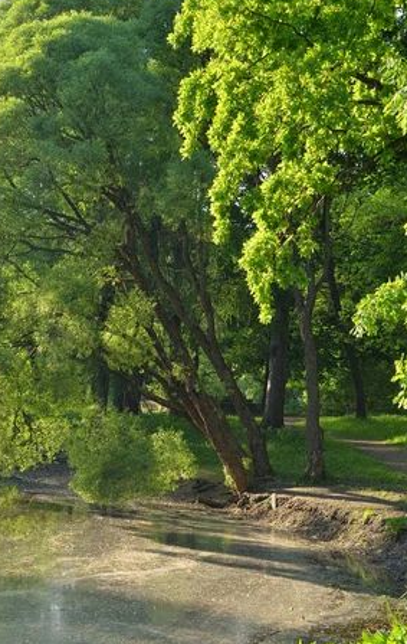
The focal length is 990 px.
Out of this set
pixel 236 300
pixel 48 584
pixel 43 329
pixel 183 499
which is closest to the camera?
pixel 48 584

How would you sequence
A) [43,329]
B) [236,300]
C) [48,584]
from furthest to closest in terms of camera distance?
[236,300] → [43,329] → [48,584]

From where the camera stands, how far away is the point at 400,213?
35437 millimetres

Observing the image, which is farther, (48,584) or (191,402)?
(191,402)

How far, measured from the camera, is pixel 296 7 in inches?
558

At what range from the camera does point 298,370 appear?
41047mm

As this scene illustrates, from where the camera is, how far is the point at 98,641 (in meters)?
11.8

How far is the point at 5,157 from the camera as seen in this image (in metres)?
22.5

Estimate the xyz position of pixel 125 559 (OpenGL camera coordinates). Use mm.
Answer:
(-1427, -4365, -18047)

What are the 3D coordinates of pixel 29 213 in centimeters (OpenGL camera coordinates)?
(-407, 252, -2318)

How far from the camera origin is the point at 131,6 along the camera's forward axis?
26.1m

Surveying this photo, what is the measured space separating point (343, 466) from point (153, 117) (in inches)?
407

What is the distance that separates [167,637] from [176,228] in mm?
13269

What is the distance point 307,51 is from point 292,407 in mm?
41005

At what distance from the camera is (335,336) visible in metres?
37.0

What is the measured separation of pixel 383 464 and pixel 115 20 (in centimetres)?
1319

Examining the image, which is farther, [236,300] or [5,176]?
[236,300]

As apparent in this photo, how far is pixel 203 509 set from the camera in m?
25.3

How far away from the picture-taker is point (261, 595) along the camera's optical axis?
14875 millimetres

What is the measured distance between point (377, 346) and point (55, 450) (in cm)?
1788

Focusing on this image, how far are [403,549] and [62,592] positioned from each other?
246 inches

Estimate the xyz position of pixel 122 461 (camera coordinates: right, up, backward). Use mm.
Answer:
(-1782, -3087, -21799)

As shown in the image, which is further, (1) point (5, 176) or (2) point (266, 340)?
(2) point (266, 340)
